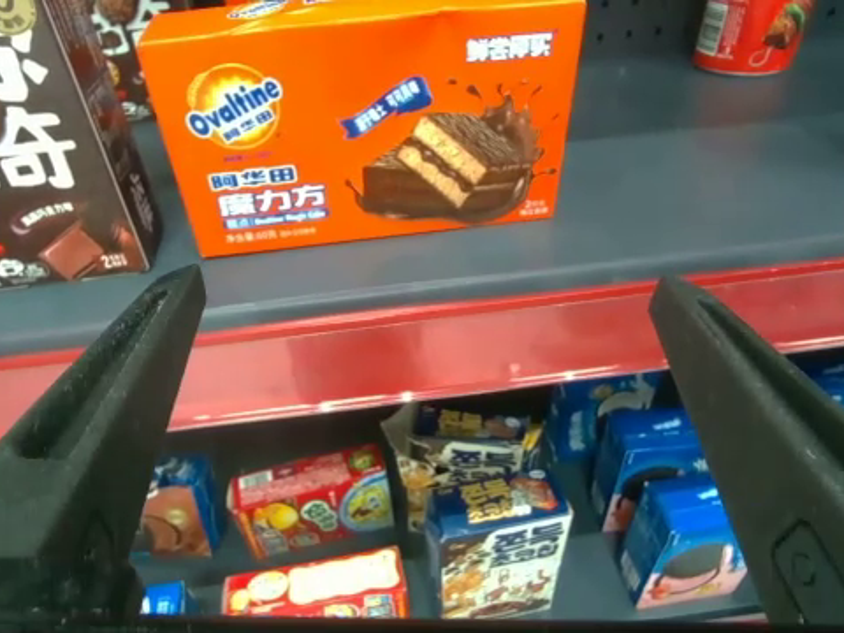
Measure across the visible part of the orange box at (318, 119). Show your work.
Physical size ≈ 17.3 cm
Edge pixels: (165, 137), (572, 90)
Size in the image = √((572 − 165)² + (137 − 90)²) = 410 px
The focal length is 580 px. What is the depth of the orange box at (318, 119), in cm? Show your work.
Depth = focal length × physical size ÷ size in the image = 580 × 17.3 ÷ 410 = 24.5 cm
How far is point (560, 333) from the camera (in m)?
0.25
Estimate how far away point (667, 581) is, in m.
0.52
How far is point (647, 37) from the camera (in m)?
0.48
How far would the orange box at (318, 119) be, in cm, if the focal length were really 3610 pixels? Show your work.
Depth = focal length × physical size ÷ size in the image = 3610 × 17.3 ÷ 410 = 152.3 cm
